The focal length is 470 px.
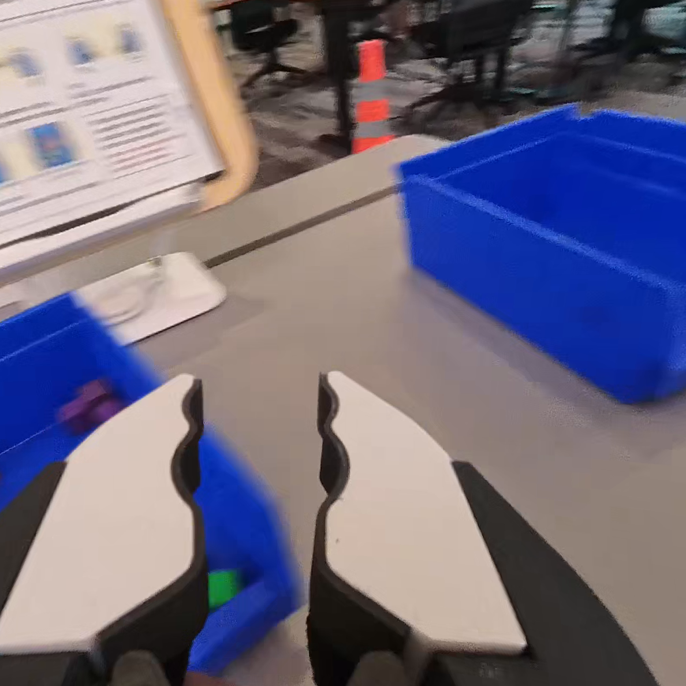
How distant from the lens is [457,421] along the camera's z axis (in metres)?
0.36

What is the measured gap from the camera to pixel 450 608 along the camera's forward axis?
0.210 ft

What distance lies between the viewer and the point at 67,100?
15.10 inches

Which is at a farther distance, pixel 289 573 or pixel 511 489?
pixel 511 489

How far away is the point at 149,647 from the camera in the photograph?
58 millimetres

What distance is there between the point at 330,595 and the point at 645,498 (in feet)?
1.00

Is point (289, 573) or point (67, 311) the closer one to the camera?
point (289, 573)

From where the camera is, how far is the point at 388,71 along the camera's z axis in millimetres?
4573

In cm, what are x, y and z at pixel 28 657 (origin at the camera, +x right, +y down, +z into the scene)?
(-4.0, 4.0, 4.8)

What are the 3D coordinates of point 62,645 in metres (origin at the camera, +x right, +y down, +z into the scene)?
(-0.037, 0.040, 0.050)

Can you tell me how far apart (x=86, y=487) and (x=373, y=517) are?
0.172 ft

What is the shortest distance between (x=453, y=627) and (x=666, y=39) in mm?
4248

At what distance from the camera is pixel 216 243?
639 mm

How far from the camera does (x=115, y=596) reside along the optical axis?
58 millimetres

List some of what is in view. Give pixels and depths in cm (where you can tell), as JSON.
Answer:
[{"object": "green cube", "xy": [222, 587]}, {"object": "purple cube", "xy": [92, 396], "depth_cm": 36.4}]

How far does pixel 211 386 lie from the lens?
409 mm

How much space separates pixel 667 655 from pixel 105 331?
1.223 feet
